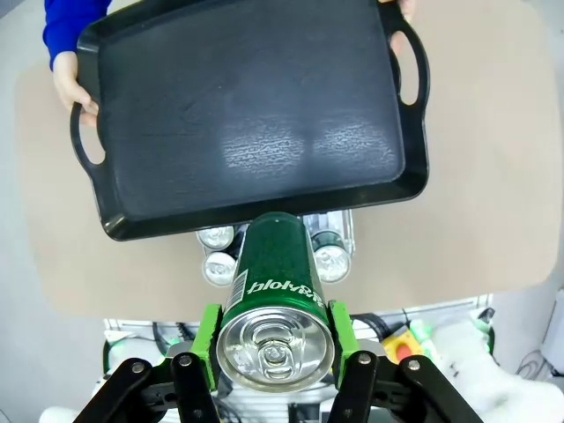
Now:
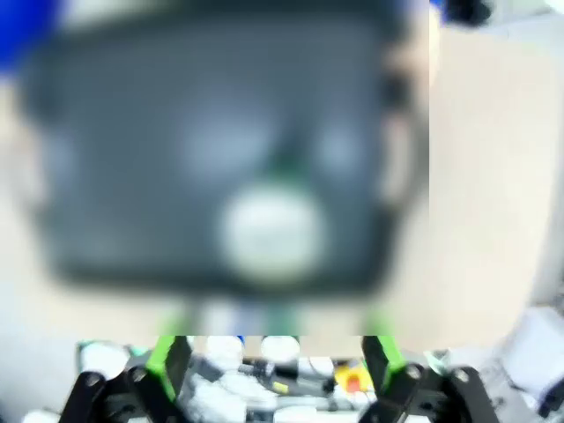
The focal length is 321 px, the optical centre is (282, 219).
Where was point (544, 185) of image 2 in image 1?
[551, 114]
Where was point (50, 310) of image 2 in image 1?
[79, 293]
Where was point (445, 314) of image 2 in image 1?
[487, 250]
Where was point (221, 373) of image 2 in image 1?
hidden
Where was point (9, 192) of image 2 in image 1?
[44, 169]
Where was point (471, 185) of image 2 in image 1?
[486, 114]
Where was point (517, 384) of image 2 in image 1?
[561, 372]
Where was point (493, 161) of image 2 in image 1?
[501, 92]
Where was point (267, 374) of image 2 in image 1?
hidden
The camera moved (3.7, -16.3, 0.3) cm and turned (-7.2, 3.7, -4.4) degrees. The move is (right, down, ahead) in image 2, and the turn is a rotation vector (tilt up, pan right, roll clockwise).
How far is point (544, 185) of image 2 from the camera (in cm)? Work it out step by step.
In image 1: (551, 114)
Lens distortion: too large to triangulate
Depth ≈ 45.3 cm
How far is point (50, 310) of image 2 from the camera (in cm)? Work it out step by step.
In image 1: (79, 293)
Lens distortion: too large to triangulate
Depth ≈ 59.9 cm
